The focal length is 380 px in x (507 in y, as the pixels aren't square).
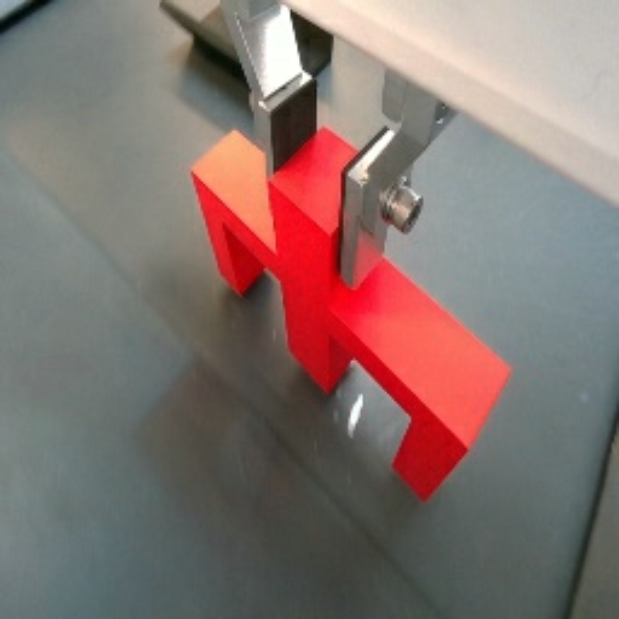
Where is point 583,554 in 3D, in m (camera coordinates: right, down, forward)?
(0.141, 0.092, 0.187)

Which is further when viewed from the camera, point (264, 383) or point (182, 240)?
point (182, 240)

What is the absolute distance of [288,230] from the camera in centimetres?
14.8

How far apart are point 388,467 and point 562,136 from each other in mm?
169

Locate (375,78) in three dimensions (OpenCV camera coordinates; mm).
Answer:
(65, -153, 332)

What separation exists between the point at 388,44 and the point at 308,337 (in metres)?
0.126

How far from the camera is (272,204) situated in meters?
0.148

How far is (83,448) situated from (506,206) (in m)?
0.301

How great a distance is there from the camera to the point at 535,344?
0.765 ft

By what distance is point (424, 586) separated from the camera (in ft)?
0.606

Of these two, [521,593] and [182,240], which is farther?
[182,240]

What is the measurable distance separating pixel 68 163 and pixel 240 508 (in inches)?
9.70

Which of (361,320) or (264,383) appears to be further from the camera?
(264,383)

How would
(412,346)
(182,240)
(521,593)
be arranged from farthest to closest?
(182,240) > (521,593) > (412,346)

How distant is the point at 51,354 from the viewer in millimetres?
220

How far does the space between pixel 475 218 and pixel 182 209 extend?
21.3 cm

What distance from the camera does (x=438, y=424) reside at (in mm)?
136

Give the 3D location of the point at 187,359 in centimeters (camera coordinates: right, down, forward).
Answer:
(-6.8, 2.2, 22.2)

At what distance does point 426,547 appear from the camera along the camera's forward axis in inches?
7.52

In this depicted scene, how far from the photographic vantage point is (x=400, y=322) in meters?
0.149

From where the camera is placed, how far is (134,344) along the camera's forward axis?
223mm

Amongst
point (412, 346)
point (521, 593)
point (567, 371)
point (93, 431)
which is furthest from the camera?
point (567, 371)

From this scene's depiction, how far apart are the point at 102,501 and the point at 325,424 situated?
12.1 cm
